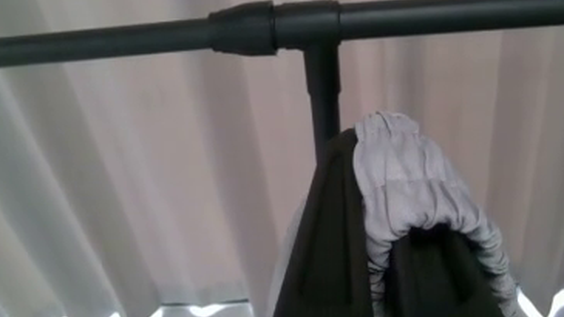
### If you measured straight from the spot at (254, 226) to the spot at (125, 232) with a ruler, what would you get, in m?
0.339 meters.

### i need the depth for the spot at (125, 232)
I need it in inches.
53.5 inches.

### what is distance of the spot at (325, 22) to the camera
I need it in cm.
29.9 centimeters.

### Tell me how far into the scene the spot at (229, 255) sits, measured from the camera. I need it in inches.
54.2 inches.

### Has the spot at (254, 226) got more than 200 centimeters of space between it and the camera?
No.

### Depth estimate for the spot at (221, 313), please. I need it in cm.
148.1 centimeters.

